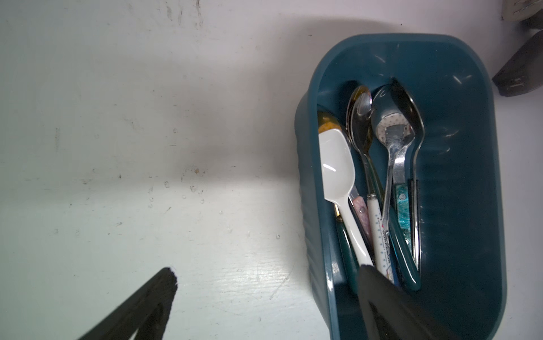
[request] Length of the straight line joining the point at 253,87 and the point at 201,129?
a: 14 mm
b: 62 mm
c: 129 mm
d: 30 mm
[reply] b
[request] From the camera, how far is the point at 477,84?
a: 263 mm
b: 158 mm
c: 437 mm
[reply] b
[request] For this image, is the point at 201,129 less than 90 mm away from the camera?
a: Yes
b: No
[reply] b
